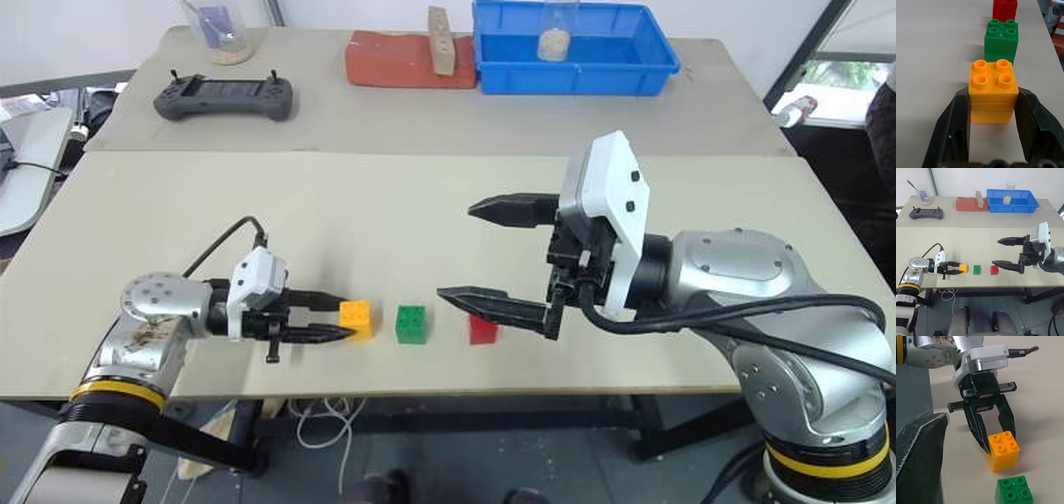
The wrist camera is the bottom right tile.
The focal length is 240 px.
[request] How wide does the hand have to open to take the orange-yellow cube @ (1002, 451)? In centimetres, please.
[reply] approximately 4.1 cm
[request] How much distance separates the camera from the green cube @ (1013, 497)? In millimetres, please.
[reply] approximately 235 mm
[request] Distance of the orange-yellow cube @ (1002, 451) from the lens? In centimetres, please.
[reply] approximately 28.1 cm
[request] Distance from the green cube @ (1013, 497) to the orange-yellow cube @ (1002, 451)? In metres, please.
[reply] approximately 0.059 m
